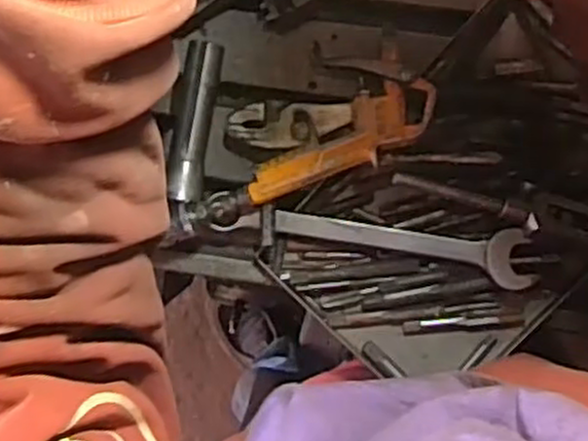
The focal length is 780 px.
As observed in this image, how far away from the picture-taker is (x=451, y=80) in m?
0.51

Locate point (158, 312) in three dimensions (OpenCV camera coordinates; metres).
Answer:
(-0.065, 0.044, 0.369)

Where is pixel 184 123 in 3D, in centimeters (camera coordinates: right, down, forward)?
(-7.1, -6.3, 50.3)

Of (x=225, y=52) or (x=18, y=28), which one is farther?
(x=225, y=52)

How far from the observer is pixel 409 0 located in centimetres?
50.9

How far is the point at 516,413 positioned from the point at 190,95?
281 mm

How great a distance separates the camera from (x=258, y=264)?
518mm

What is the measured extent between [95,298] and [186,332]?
1.10 metres

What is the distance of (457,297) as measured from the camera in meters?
0.51

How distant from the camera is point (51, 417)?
30.1 cm

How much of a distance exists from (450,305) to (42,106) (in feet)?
1.08

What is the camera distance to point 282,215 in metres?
0.50

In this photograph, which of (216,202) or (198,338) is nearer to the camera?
(216,202)

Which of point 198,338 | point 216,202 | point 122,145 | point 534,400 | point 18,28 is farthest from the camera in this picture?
point 198,338

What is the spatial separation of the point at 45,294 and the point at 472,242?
285 mm

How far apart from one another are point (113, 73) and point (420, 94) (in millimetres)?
251

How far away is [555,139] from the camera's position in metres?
0.51

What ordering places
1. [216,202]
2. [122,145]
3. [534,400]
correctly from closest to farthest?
[122,145] < [534,400] < [216,202]

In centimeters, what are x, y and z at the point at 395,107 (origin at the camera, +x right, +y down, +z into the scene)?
(6.1, -6.8, 47.4)

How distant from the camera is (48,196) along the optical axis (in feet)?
0.94

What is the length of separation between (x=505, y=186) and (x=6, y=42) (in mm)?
343

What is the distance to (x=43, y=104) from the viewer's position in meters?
0.26

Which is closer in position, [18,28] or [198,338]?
[18,28]
